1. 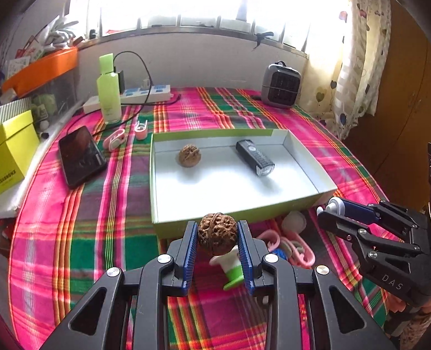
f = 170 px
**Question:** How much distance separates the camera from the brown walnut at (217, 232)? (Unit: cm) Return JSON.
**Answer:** {"estimate_cm": 10}

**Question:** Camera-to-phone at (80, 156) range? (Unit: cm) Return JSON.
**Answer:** {"estimate_cm": 22}

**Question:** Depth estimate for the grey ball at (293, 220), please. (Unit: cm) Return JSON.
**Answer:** {"estimate_cm": 18}

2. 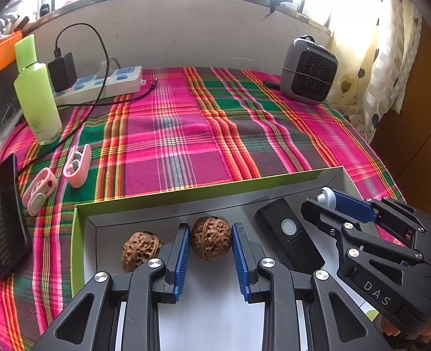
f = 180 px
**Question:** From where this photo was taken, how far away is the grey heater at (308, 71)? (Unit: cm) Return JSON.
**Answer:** {"estimate_cm": 27}

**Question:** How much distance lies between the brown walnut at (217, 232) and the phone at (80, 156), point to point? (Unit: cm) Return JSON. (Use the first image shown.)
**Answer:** {"estimate_cm": 26}

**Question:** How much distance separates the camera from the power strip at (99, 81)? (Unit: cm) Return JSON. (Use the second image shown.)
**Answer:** {"estimate_cm": 23}

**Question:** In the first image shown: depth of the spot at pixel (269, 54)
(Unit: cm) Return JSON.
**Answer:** {"estimate_cm": 55}

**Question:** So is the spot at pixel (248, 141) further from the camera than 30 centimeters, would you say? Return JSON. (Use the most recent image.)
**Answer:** {"estimate": false}

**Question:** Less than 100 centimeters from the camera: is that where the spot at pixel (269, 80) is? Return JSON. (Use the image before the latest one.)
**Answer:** {"estimate": true}

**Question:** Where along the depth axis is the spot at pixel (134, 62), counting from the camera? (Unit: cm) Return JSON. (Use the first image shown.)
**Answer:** {"estimate_cm": 45}

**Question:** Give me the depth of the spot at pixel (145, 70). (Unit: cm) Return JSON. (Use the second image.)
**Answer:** {"estimate_cm": 32}

